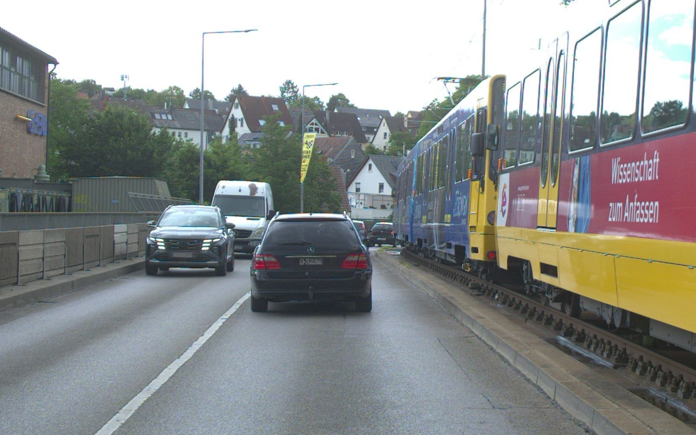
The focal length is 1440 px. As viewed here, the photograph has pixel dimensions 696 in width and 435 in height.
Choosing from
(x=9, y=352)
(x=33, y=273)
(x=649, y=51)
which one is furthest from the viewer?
(x=33, y=273)

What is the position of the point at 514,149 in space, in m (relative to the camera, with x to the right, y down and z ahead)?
(2.34, -0.94, 20.16)

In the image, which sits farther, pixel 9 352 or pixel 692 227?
pixel 9 352

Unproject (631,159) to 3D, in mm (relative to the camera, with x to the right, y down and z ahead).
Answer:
(2304, -469, 11696)

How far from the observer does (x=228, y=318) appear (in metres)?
20.2

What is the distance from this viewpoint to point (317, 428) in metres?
10.2

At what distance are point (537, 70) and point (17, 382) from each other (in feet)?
26.9

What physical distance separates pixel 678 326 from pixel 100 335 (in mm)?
9421

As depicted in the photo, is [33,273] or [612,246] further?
[33,273]

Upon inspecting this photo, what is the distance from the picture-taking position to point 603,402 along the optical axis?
10393 mm

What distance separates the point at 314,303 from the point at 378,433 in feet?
33.1

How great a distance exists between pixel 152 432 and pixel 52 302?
1379 cm

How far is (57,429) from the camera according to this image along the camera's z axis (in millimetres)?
10130

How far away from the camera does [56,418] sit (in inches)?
421

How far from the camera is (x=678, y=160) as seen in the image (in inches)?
392

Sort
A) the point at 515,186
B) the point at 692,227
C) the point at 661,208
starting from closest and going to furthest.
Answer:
the point at 692,227 < the point at 661,208 < the point at 515,186

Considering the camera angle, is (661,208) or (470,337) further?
(470,337)

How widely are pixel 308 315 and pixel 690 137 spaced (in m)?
12.3

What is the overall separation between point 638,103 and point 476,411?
276 cm

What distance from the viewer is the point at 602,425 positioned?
9.57 metres

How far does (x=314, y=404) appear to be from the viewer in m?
11.5

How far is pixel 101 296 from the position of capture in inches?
984

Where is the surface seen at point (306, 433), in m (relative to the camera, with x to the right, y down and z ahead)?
(-0.29, 1.50, 10.04)
